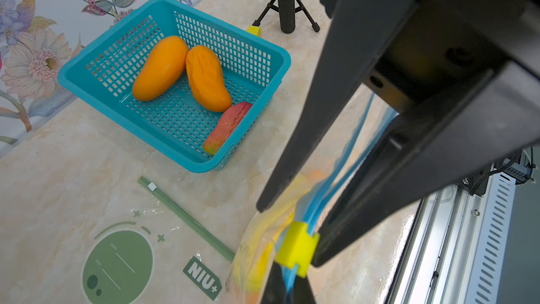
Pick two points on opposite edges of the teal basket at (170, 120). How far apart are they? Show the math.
Real span: about 26.5 cm
Edges: (133, 134), (211, 16)
Span in the image = sqrt((211 - 133)^2 + (134 - 16)^2) = 141 px
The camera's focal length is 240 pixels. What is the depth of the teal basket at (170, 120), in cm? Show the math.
Depth = focal length * real span / span in the image = 240 * 26.5 / 141 = 45.1 cm
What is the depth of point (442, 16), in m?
0.062
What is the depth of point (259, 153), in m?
0.461
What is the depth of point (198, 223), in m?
0.400
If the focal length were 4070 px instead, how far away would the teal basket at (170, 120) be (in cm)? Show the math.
Depth = focal length * real span / span in the image = 4070 * 26.5 / 141 = 764.9 cm
